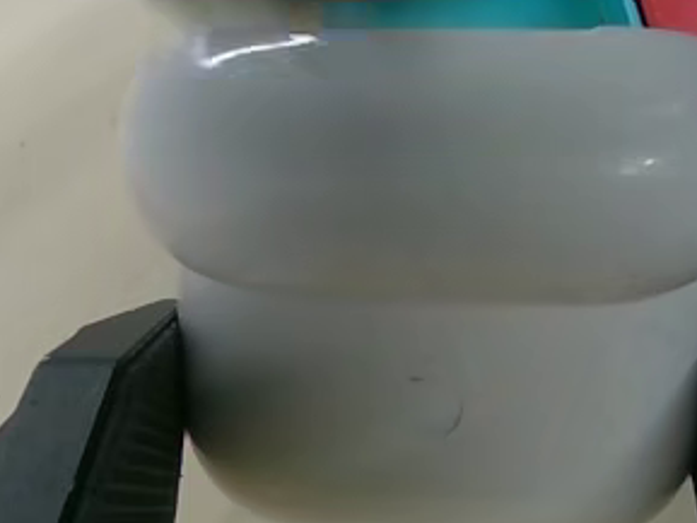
Based on this photo, what's the distance between the spot at pixel 143,485 and the white case seen at 442,288? Reply in plain English.
Looks like 1.2 inches.
Based on this photo, what's the distance between the spot at pixel 172,225 and the spot at pixel 608,418? Reply in plain English.
Looks like 1.7 inches.
Based on this photo, what's the distance between the spot at pixel 514,160 and the spot at pixel 215,242? Reply in plain English.
Looks like 1.0 inches.
